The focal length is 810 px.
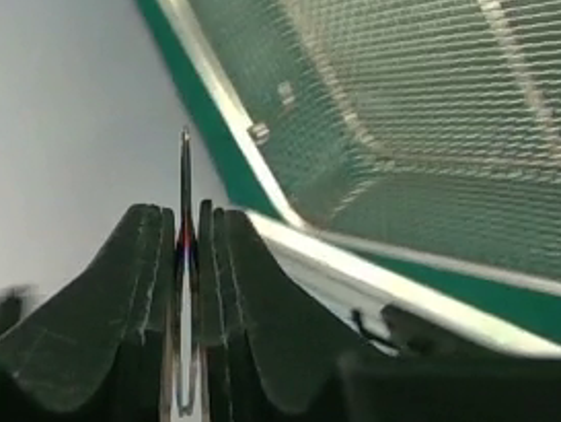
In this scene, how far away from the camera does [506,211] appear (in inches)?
16.75

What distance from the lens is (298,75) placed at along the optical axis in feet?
1.68

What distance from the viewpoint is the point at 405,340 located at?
644mm

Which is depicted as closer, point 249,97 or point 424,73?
point 424,73

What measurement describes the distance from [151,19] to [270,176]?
0.24 m

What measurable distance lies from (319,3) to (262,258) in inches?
15.13

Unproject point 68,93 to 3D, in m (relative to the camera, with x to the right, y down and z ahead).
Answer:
(-0.179, -0.099, 0.664)

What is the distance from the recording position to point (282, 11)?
0.50m

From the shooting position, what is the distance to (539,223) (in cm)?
40.4

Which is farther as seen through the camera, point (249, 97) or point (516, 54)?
point (249, 97)

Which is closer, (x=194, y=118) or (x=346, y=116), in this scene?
(x=346, y=116)

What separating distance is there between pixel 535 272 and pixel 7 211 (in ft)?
1.45

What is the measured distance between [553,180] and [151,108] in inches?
15.60

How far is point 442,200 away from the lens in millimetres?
465

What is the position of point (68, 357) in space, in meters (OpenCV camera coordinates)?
(-0.020, 0.014, 0.078)

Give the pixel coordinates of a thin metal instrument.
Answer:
(185, 173)

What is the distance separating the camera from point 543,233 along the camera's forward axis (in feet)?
1.30

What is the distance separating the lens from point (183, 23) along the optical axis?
479 millimetres
